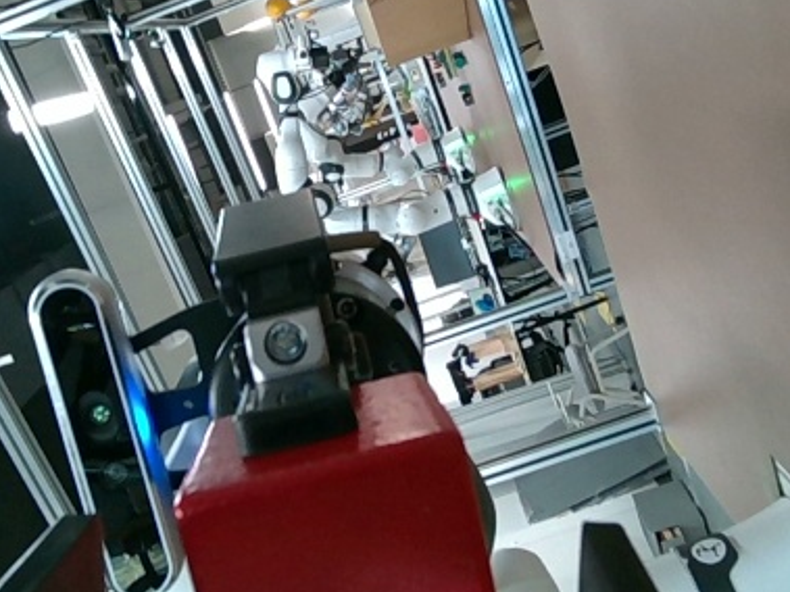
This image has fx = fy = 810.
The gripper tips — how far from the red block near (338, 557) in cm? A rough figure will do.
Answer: 4 centimetres
